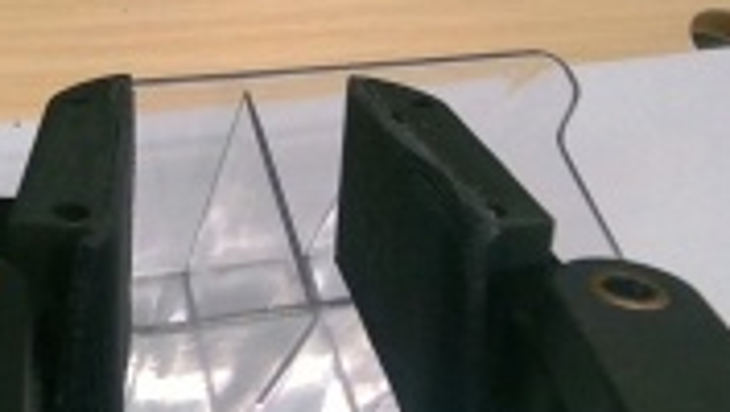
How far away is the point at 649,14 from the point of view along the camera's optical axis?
44.8cm

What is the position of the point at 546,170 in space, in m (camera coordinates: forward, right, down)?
(0.356, 0.065, -0.014)

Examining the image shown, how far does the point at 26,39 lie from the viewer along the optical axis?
33.6cm

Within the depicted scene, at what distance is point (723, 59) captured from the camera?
41.9 centimetres

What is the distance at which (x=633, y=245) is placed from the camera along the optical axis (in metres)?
0.350

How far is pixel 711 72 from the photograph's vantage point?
413 mm

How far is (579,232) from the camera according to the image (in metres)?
0.345

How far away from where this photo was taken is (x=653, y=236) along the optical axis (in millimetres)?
355

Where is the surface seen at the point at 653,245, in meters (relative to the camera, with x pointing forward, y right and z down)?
(0.353, 0.101, 0.013)

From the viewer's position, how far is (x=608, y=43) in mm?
430

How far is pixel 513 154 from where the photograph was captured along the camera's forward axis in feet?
1.165
